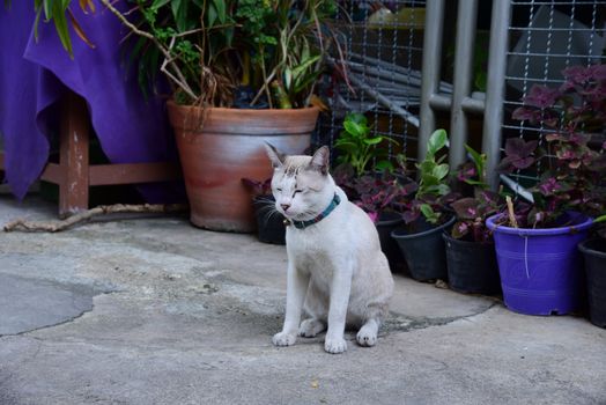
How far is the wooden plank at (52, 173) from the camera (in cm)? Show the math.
Edges: (51, 162), (51, 182)
Actual size ~ 9.9 cm
Size in the image = 182 - 162 = 20 px
Focal length ~ 900 px
Distance = focal length * actual size / size in the image = 900 * 9.9 / 20 = 445.5 cm
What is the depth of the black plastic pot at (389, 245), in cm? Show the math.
Edges: (390, 212), (393, 272)
Actual size ~ 24.8 cm
Size in the image = sqrt((393 - 390)**2 + (272 - 212)**2) = 60 px
Distance = focal length * actual size / size in the image = 900 * 24.8 / 60 = 372.0 cm
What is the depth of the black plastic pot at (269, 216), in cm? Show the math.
Edges: (267, 194), (272, 244)
Actual size ~ 22.9 cm
Size in the image = sqrt((272 - 267)**2 + (244 - 194)**2) = 50 px
Distance = focal length * actual size / size in the image = 900 * 22.9 / 50 = 412.2 cm
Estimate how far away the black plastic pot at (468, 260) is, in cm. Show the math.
Edges: (472, 241), (472, 294)
Actual size ~ 19.8 cm
Size in the image = 294 - 241 = 53 px
Distance = focal length * actual size / size in the image = 900 * 19.8 / 53 = 336.2 cm
